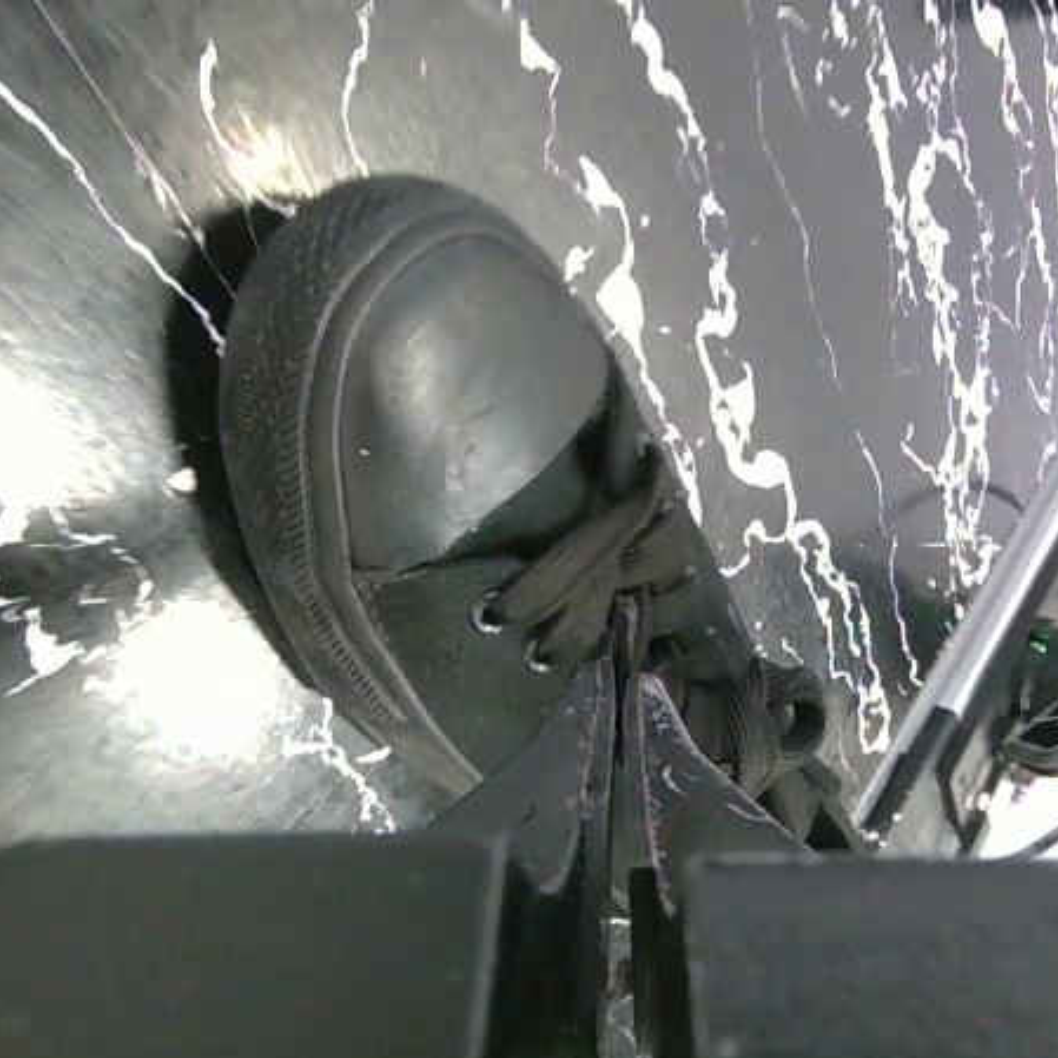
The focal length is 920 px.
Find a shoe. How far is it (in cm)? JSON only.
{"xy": [453, 484], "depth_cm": 16.2}
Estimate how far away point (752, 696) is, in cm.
21.1
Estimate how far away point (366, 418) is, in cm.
15.1
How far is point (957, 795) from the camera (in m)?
0.472
